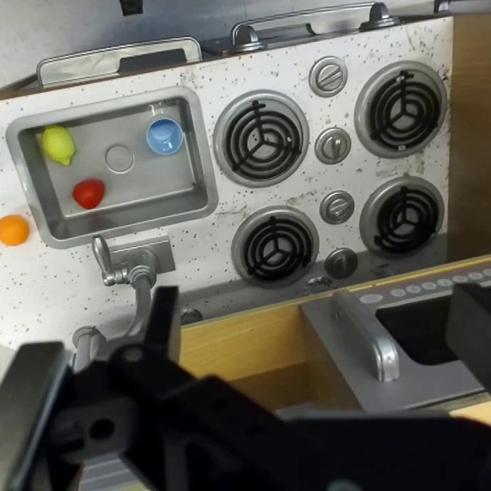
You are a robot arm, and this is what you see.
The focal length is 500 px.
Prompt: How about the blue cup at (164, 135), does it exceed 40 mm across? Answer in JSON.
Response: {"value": true}

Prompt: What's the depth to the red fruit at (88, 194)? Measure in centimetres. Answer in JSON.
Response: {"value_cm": 71.1}

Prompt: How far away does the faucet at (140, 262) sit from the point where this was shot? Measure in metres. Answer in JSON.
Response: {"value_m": 0.674}

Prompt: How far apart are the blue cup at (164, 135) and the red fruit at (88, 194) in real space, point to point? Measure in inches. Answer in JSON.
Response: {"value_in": 5.6}

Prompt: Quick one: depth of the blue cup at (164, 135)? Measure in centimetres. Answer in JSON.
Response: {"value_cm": 67.1}

